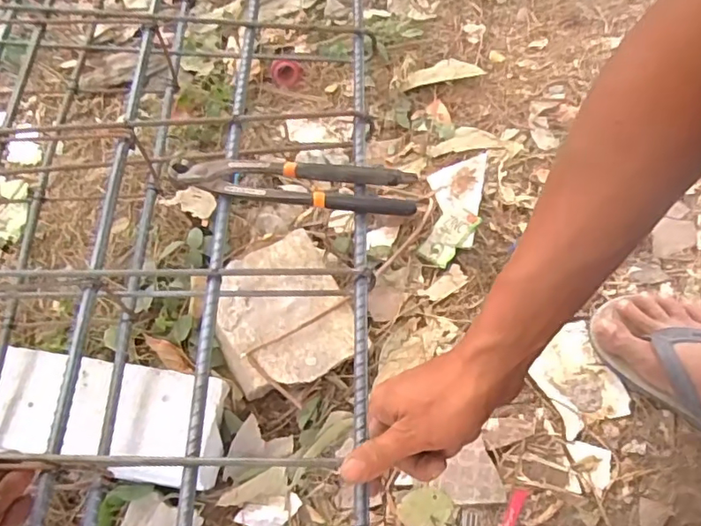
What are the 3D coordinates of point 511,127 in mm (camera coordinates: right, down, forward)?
(212, -178, 745)

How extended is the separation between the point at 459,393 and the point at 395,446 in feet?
0.199

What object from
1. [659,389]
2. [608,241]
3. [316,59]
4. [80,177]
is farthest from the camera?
[316,59]

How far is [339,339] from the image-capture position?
1.962 ft

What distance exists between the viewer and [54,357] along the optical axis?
56.4cm

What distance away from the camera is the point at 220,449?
1.835ft

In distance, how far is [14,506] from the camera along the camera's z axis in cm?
40.1

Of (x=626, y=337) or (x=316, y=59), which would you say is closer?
(x=626, y=337)

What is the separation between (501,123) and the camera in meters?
0.750

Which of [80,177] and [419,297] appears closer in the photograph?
[419,297]

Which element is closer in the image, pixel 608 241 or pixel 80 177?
pixel 608 241

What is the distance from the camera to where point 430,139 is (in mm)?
753

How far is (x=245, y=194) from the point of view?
505mm

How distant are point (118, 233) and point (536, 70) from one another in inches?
23.57

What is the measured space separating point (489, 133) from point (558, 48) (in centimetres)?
18.5

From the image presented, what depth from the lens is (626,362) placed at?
0.569 metres

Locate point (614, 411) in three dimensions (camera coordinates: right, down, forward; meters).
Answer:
(0.272, 0.153, 0.569)

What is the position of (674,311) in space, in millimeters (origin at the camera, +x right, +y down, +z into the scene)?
(342, 51, 586)

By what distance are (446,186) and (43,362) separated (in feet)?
1.615

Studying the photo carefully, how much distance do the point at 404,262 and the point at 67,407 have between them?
1.270ft

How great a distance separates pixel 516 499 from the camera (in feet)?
1.780

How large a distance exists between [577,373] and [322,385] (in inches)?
10.71

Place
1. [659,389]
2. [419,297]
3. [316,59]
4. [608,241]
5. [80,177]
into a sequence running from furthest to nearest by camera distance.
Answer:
[316,59]
[80,177]
[419,297]
[659,389]
[608,241]
